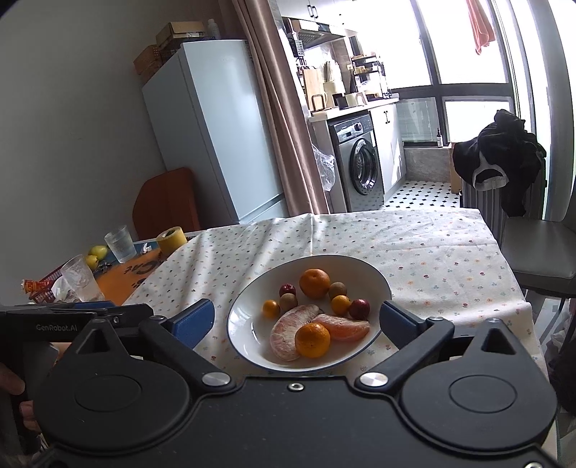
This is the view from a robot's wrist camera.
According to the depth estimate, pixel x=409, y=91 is 2318 mm from the camera.
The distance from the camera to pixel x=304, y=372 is 232 mm.
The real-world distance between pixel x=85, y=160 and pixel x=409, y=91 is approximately 2848 mm.
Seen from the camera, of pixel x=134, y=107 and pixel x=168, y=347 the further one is pixel x=134, y=107.
